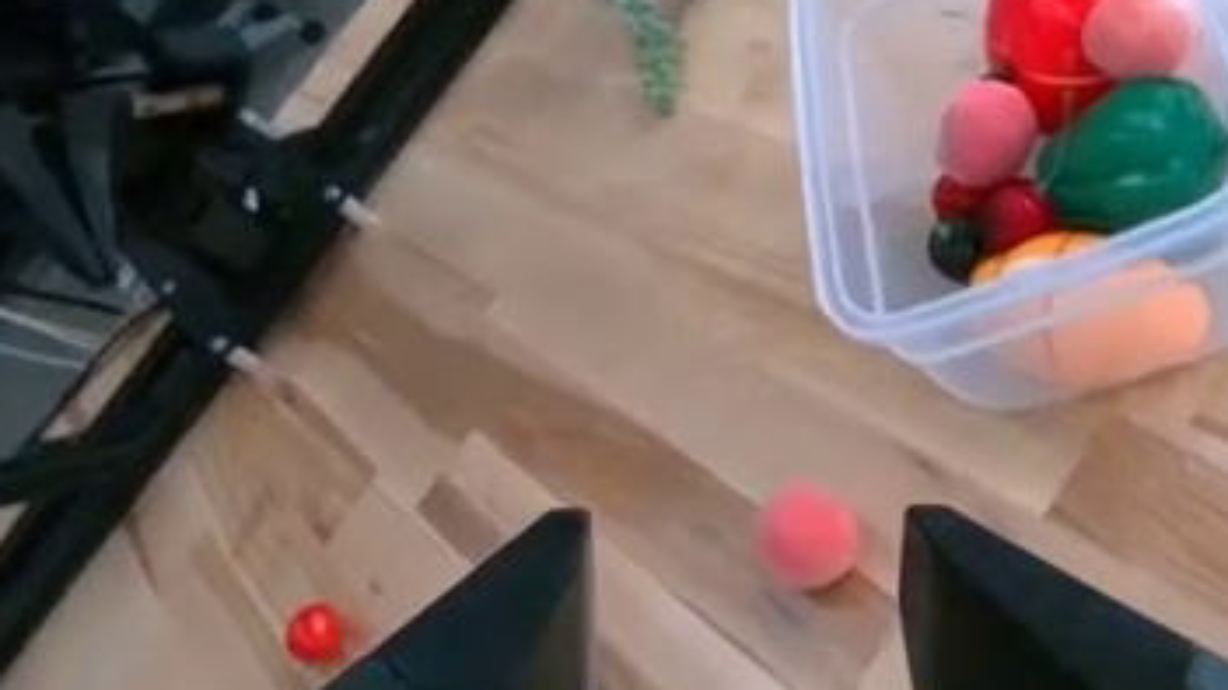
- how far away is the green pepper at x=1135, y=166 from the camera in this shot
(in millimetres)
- Somewhere near 330 millimetres.
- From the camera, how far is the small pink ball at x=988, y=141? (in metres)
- It's about 0.367 metres away.
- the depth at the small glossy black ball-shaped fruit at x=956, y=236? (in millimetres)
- Approximately 378 millimetres.
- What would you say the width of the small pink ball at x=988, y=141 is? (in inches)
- My estimate is 1.2 inches.
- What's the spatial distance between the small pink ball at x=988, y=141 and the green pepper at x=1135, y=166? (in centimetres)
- Straight line: 5.1 centimetres.
